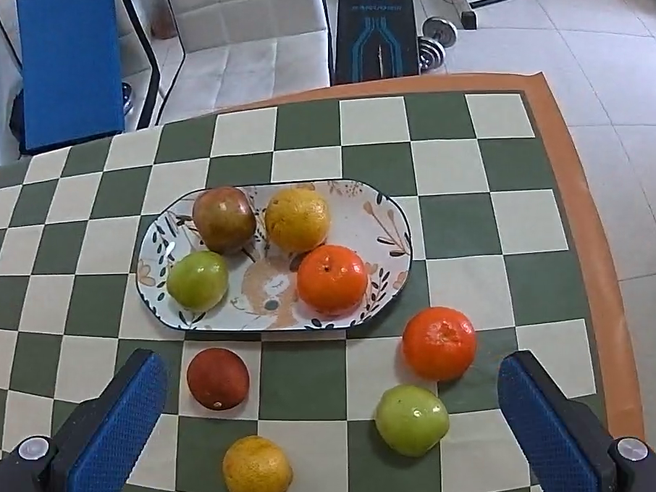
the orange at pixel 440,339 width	6 cm
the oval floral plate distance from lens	45 cm
